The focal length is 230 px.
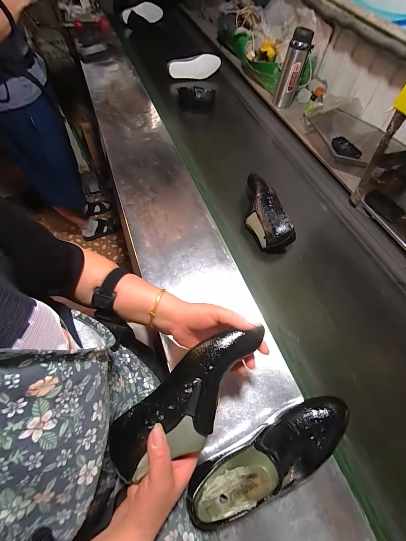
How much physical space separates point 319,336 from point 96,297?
1.654 ft

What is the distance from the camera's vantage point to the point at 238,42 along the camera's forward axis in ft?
3.81

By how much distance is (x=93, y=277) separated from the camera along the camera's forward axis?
0.36m

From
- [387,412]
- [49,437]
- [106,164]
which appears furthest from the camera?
[106,164]

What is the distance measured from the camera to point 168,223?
0.63m

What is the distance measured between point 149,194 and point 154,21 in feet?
5.06

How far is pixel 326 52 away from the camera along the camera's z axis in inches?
36.91

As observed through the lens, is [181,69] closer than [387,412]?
No

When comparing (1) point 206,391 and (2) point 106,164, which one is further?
(2) point 106,164

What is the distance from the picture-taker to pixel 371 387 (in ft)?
1.62

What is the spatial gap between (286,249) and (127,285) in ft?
1.50

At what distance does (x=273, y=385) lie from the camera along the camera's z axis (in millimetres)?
448

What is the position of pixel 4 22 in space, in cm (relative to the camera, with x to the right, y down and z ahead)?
(-55.0, -68.7, 64.4)

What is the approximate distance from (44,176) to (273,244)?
1124 mm

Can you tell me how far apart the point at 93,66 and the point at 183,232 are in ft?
3.50

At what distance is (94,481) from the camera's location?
221 mm

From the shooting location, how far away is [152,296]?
360 millimetres

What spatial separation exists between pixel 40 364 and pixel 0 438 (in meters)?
0.05

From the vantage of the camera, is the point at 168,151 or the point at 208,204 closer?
the point at 208,204

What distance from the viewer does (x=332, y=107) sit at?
837 mm

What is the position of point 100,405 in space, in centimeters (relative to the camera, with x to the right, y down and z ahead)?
(-10.2, 13.4, 23.1)

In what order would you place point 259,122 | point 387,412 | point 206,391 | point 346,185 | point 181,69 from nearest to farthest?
point 206,391
point 387,412
point 346,185
point 259,122
point 181,69

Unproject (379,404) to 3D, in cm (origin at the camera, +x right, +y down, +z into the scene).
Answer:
(35.9, 27.3, 47.4)
